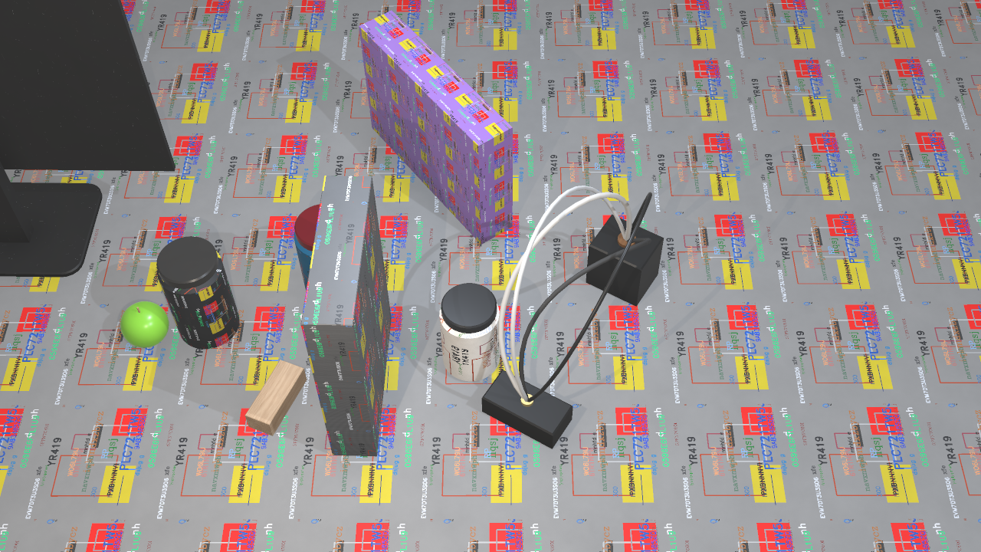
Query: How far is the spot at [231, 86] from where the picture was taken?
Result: 1.93 metres
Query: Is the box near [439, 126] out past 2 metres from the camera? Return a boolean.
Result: false
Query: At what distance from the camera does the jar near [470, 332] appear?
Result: 1.50 metres
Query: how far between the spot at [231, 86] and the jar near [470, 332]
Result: 0.69 metres
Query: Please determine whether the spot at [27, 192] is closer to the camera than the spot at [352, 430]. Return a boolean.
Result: false
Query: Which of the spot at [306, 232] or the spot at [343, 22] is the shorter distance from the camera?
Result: the spot at [306, 232]
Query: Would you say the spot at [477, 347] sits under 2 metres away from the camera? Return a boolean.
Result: true
